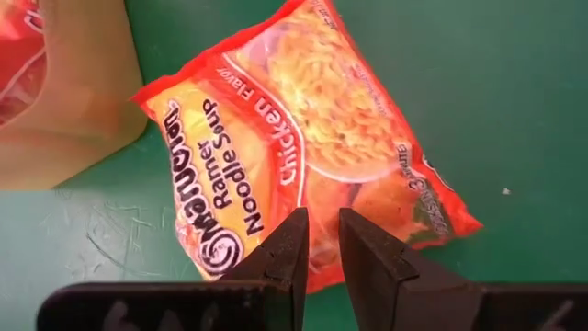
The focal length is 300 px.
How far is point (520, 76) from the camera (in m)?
0.134
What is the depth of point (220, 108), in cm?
14.2
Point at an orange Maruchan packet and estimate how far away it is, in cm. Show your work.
Location: (288, 134)
Edge pixels: (178, 238), (395, 106)
Span in pixels = √((395 - 178)² + (238 - 106)²) = 254 px
True span ≈ 11.0 cm
Depth = focal length · true span / span in pixels = 300 · 11.0 / 254 = 13.0 cm
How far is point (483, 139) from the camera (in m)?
0.134
